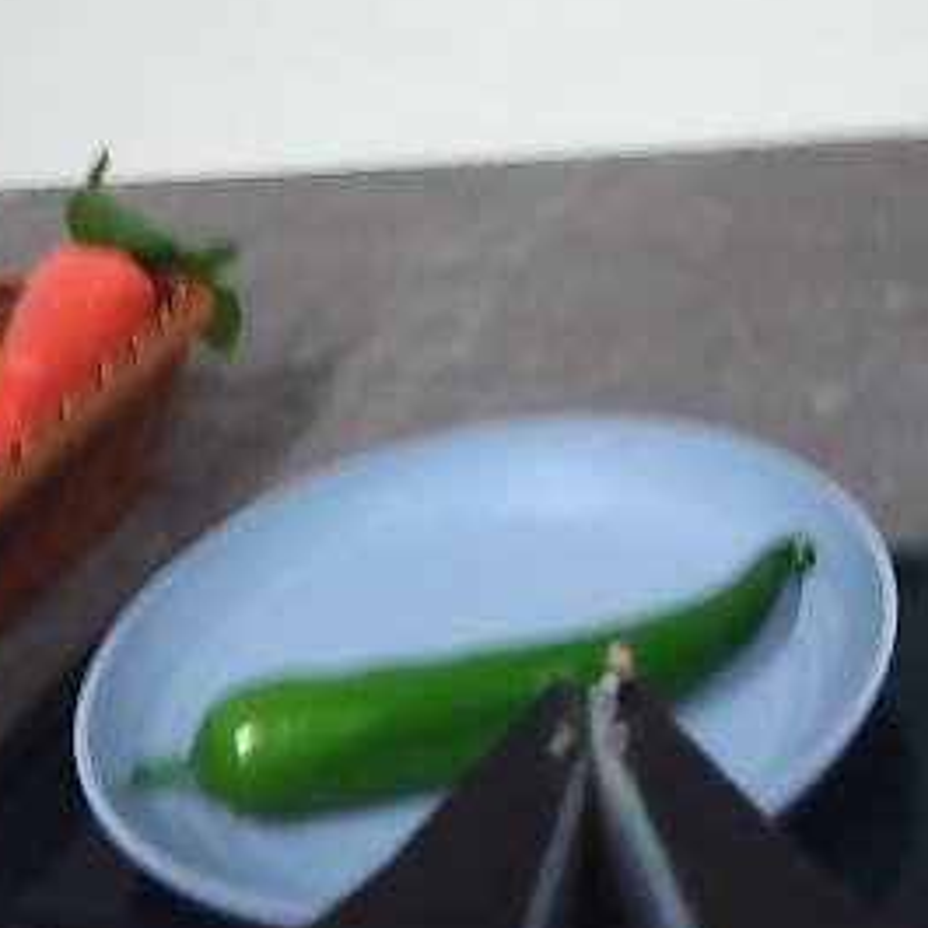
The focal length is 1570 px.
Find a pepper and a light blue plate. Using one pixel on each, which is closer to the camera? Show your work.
Pepper: pixel (309, 737), depth ≈ 35.3 cm
Light blue plate: pixel (558, 523), depth ≈ 45.9 cm
Compare the depths: 35.3 < 45.9
Closer: pepper
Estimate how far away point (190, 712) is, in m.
0.40
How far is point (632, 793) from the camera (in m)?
0.11
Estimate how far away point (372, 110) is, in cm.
81.2
